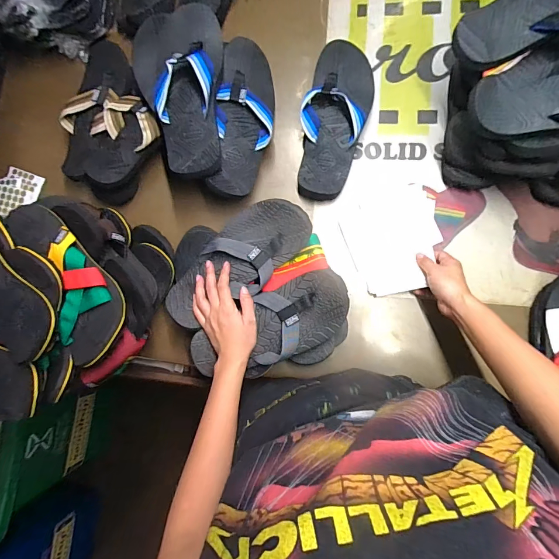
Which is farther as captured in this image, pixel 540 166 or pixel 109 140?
pixel 109 140

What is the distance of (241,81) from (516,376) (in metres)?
0.598

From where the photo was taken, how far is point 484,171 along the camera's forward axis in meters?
0.527

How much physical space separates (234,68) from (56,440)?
3.697 feet

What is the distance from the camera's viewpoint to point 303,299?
51.3 centimetres

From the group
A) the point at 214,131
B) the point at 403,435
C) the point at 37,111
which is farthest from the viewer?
the point at 37,111

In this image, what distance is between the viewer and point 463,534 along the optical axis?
0.173 metres

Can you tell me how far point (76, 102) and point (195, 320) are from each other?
0.459 metres

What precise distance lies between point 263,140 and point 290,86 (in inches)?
5.51

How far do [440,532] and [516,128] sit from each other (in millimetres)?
469

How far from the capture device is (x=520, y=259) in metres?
0.573

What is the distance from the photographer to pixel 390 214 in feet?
1.992

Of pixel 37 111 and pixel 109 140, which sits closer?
pixel 109 140

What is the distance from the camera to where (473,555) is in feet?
0.534

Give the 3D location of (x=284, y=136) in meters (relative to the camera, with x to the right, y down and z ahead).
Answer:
(0.009, -0.264, 0.646)

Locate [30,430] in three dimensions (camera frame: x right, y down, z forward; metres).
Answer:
(-0.677, 0.409, 0.926)

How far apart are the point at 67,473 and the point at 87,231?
3.227 ft

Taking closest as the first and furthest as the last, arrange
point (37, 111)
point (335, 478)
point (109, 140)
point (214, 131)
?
point (335, 478), point (214, 131), point (109, 140), point (37, 111)

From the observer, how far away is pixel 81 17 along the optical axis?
650 mm

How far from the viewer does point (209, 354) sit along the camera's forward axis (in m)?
0.544

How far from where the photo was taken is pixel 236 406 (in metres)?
0.464

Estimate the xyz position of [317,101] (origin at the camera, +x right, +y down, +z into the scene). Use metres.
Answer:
(0.067, -0.313, 0.614)

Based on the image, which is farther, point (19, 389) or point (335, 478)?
point (19, 389)
